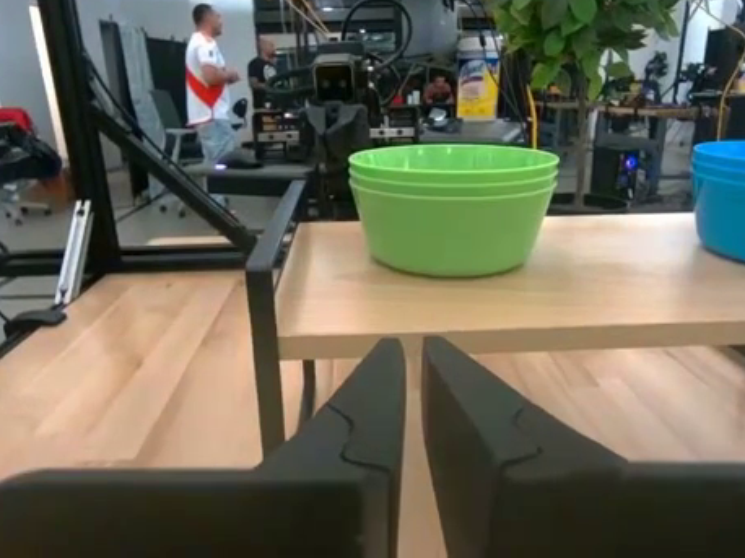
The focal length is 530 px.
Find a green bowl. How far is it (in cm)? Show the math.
Pixel: (441, 238)
Endpoints: (363, 230), (539, 229)
Span in pixels = √((539 − 363)² + (230 − 229)²) = 176 px
Physical span ≈ 9.6 cm
Distance = focal length × physical span / span in pixels = 530 × 9.6 / 176 = 28.9 cm
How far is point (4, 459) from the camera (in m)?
0.370
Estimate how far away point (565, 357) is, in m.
0.497
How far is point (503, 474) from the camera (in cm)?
6.2
